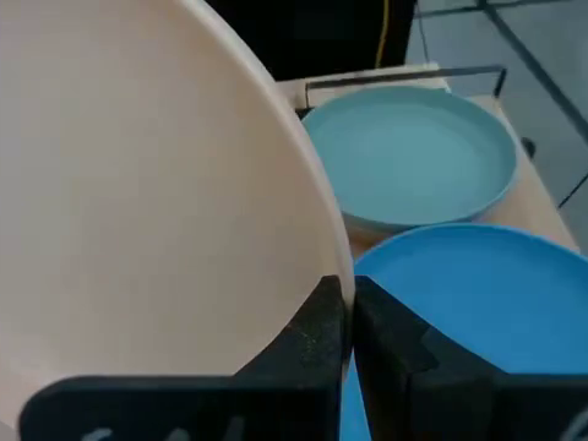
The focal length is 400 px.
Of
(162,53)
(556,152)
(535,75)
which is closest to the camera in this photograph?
(162,53)

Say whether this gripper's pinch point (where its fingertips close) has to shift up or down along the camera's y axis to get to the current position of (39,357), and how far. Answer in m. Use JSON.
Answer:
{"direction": "down", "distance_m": 0.033}

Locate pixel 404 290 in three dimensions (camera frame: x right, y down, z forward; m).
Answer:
(0.075, 0.047, 0.262)

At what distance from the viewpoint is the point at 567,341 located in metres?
0.227

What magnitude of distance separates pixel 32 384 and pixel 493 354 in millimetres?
234

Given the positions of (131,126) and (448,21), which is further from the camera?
(448,21)

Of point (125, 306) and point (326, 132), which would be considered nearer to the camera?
point (125, 306)

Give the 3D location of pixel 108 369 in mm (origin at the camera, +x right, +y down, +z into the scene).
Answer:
(-69, 55, 150)

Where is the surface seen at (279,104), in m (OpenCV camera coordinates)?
(-0.003, -0.026, 0.090)

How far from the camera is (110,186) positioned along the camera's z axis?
12.9 cm

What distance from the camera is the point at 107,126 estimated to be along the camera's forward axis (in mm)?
120

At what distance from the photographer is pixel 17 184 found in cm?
13.4

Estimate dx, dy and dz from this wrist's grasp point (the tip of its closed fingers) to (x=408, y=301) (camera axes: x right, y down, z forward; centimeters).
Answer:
(6.0, 3.5, 15.0)

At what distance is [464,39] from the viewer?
2.057m

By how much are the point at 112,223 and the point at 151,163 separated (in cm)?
2.9

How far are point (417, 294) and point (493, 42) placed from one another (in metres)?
2.227

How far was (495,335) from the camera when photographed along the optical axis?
0.239 meters

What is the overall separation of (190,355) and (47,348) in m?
0.060

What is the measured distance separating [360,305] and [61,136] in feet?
0.342

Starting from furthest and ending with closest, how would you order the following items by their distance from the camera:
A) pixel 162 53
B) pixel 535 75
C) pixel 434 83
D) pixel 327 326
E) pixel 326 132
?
pixel 535 75 → pixel 434 83 → pixel 326 132 → pixel 162 53 → pixel 327 326

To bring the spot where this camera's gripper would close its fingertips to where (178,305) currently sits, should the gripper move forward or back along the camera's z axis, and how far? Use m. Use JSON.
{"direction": "forward", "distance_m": 0.028}

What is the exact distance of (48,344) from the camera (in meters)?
0.153

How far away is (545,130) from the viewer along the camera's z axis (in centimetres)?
157.3

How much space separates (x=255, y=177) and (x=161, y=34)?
0.042 meters

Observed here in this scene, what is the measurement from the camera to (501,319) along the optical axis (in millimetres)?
245

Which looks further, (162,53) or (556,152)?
(556,152)

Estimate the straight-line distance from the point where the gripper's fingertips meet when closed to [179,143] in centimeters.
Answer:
6.4
